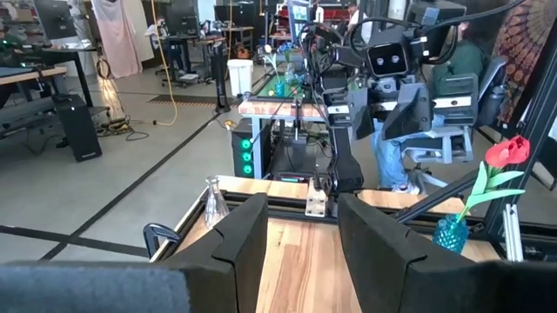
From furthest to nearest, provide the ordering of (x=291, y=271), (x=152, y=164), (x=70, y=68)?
1. (x=70, y=68)
2. (x=152, y=164)
3. (x=291, y=271)

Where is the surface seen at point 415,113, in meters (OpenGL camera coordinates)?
(0.153, 0.052, -0.318)

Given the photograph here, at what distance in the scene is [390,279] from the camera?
0.068 meters

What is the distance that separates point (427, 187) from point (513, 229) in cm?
192.0

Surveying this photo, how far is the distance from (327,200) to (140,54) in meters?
6.506

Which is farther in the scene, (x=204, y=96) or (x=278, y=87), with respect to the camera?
(x=204, y=96)

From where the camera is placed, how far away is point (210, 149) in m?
3.222

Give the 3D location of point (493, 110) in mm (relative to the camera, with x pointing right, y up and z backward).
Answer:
(1521, 343, -1986)

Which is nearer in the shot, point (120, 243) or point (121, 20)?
point (120, 243)

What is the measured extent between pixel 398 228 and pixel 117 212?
2.499 meters

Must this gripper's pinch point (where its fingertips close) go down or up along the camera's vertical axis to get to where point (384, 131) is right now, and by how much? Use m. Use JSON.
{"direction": "up", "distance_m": 0.047}

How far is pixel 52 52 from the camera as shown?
329.9 centimetres

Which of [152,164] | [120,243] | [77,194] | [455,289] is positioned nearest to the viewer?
[455,289]

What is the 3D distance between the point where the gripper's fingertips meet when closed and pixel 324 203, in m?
0.676

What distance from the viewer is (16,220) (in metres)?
2.081

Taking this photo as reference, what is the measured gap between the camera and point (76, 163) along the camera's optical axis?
289.8cm

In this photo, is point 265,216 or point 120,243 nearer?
point 265,216

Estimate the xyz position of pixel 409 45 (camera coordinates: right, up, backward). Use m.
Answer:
(0.149, 0.131, -0.324)

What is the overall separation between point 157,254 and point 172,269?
670 millimetres

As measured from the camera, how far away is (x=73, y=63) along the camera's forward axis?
379.9 cm

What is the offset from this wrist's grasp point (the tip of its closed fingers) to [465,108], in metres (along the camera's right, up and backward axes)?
(0.192, 0.075, -0.196)

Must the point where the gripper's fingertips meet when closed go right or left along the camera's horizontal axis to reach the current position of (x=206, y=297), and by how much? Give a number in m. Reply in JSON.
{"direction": "left", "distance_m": 0.020}

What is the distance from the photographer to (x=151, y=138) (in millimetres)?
3507

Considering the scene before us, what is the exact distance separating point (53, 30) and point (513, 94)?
209.19 inches

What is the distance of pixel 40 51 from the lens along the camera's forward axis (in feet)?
10.488

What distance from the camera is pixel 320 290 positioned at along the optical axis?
1.814 ft

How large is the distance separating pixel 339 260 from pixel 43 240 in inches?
85.99
